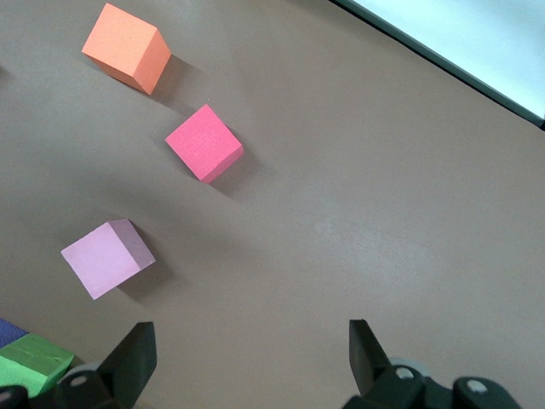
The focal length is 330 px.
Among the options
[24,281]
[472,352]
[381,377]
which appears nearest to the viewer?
[381,377]

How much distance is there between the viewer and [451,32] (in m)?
0.425

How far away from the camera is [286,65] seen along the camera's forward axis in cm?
42.2

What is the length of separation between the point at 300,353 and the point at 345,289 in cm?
10.0

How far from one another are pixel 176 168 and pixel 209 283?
0.150 metres

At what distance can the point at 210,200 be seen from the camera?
0.415 metres

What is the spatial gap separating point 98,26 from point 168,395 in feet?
1.433

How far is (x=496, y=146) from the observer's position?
1.442ft

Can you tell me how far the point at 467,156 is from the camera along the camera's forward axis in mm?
437

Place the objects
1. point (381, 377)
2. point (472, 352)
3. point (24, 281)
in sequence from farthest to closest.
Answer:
point (472, 352)
point (24, 281)
point (381, 377)

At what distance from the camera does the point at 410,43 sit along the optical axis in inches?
16.92

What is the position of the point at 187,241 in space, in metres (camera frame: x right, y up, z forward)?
(-0.109, -0.045, 0.413)

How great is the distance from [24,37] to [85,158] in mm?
165

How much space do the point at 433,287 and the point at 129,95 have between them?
18.24 inches

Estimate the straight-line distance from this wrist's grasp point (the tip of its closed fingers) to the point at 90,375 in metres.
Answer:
0.076

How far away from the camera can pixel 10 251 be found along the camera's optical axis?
1.311 feet

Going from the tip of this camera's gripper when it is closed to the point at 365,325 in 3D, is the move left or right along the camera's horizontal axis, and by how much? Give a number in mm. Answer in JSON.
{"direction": "right", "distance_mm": 50}

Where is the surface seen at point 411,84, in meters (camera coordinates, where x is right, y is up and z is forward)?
(0.181, 0.160, 0.432)

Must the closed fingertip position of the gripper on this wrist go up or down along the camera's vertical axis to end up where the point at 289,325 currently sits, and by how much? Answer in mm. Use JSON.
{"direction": "down", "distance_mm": 93}

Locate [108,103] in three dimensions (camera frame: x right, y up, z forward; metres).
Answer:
(-0.207, 0.127, 0.408)

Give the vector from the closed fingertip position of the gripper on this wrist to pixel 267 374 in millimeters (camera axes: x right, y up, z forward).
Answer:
(2, -155, 254)

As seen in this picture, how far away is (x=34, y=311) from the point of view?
402 millimetres

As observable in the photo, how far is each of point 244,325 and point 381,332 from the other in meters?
0.178

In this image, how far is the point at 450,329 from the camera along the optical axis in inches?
17.08

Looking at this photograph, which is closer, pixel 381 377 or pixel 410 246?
pixel 381 377

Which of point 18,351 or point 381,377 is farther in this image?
point 18,351
